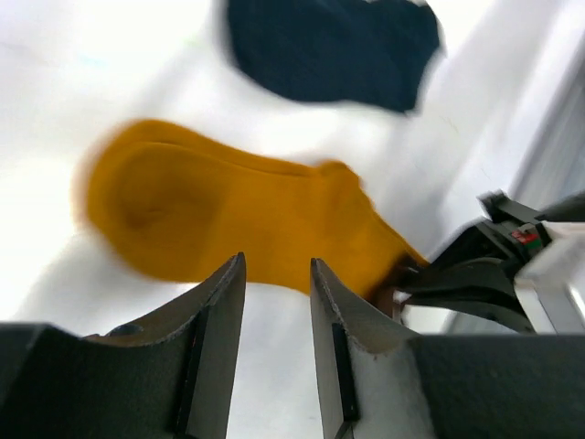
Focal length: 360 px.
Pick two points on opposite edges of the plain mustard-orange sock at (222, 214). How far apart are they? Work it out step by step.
True size ≈ 25.1 cm
Edges: (87, 183), (423, 260)
Size in pixels = √((423 - 87)² + (260 - 183)²) = 345 px
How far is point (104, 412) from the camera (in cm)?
4.6
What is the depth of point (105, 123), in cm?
20.5
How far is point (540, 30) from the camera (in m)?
0.38
